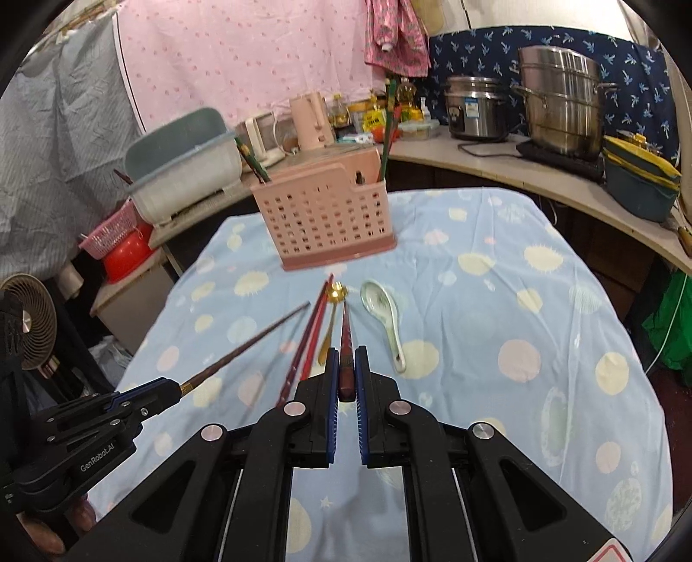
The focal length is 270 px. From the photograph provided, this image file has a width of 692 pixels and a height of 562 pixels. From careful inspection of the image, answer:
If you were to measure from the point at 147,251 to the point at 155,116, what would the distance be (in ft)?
1.764

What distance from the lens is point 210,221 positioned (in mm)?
723

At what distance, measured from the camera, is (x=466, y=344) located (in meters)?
0.246

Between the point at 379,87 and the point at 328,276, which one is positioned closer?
the point at 328,276

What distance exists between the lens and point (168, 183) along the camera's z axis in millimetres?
630

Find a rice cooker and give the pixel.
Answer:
(476,108)

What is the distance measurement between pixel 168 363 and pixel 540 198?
2.584 feet

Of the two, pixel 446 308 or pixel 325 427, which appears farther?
pixel 446 308

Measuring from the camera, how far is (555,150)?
498 mm

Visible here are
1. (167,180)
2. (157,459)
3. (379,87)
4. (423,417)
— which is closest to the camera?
(423,417)

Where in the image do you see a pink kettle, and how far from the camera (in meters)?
(309, 121), 0.902 meters

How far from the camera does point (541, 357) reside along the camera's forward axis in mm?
205

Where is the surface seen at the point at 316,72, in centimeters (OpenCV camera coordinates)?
(-14.4, -100.5, 92.7)

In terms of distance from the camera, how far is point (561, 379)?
0.181 metres

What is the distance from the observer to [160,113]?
2.170 ft

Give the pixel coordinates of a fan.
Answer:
(26,320)

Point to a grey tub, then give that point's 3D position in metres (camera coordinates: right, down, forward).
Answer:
[186,168], at (-0.488, -0.370, 0.643)

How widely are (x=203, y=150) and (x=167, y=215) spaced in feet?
0.773

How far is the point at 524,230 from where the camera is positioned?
1.157 feet

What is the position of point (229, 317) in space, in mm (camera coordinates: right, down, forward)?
(-173, 39, 362)

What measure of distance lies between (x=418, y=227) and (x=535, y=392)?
31.7cm
